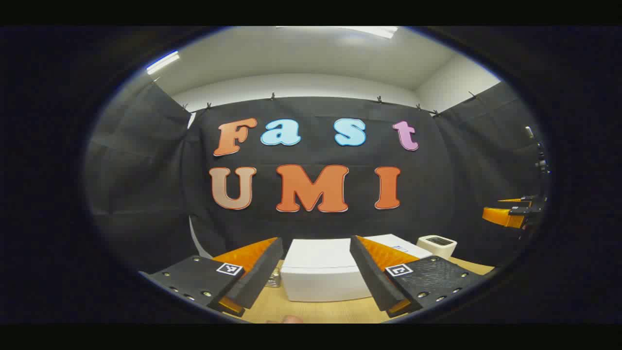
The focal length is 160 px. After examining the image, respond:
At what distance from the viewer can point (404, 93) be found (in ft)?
3.79

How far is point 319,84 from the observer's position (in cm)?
107.8

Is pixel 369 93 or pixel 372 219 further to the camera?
pixel 369 93

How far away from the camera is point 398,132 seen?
0.70 m

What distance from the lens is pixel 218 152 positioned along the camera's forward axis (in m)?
0.79

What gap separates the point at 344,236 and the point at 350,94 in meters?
1.20

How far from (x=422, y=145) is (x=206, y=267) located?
0.93 m

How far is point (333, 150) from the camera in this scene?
78.0cm

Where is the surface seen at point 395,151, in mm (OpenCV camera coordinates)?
(421, -152, 691)

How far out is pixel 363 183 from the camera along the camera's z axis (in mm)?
717

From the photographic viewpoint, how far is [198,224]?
74.8 cm

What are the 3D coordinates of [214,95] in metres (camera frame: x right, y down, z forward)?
(-0.896, -0.866, 1.036)

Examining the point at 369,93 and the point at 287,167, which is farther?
the point at 369,93

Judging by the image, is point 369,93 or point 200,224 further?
point 369,93

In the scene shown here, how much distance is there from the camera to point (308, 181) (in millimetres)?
772

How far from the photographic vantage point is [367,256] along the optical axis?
94 mm

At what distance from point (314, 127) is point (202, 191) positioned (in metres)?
0.79

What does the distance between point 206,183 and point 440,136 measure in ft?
4.60

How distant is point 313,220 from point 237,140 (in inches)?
25.96

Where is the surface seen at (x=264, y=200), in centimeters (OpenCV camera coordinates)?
(-24.4, 12.9, 77.3)

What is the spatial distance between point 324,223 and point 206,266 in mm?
756
